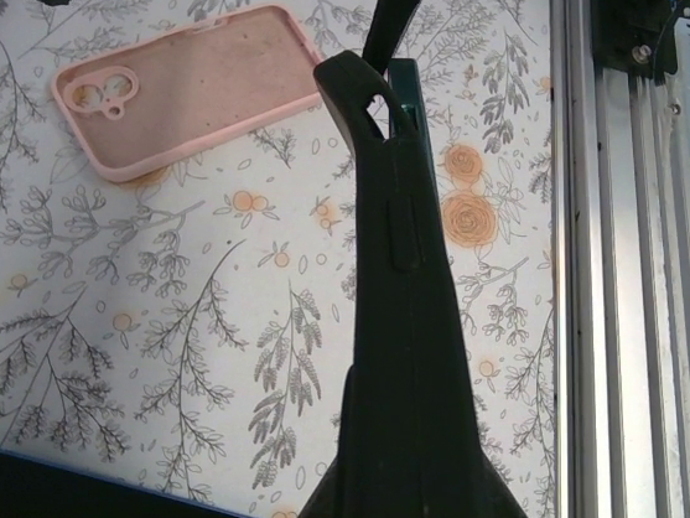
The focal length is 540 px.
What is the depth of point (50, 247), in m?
0.281
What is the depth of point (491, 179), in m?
0.362
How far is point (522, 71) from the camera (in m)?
0.398
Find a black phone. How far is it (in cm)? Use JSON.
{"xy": [30, 517], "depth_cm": 23.7}
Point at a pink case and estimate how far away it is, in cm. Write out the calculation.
Pixel: (175, 93)
Endpoints: (74, 132), (311, 43)
Size in the image = √((311 - 74)² + (132 - 43)²) = 253 px
True size ≈ 15.4 cm
Distance = focal length × true size / size in the image = 540 × 15.4 / 253 = 32.9 cm
